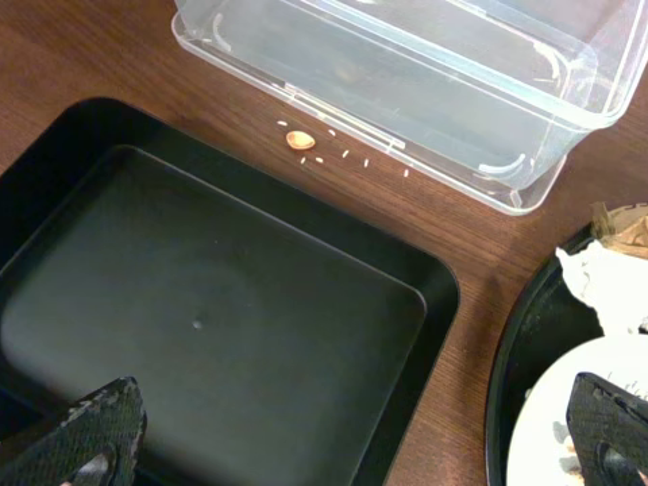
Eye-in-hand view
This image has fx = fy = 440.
Operator: Check which of the surface at (257, 200) and the surface at (558, 33) is farther from the camera.
Robot: surface at (558, 33)
Operator: Check which of the surface at (162, 138) and the surface at (219, 431) is farther from the camera.
Robot: surface at (162, 138)
Operator: Check which of the surface at (552, 142) and the surface at (127, 392) is farther from the camera.
Robot: surface at (552, 142)
Operator: How distant is the surface at (219, 431) from the surface at (257, 200) (centimetres)? Just the number.
Robot: 14.4
Operator: depth from camera for the surface at (77, 111)
Answer in centimetres. Just the number.
Robot: 28.9
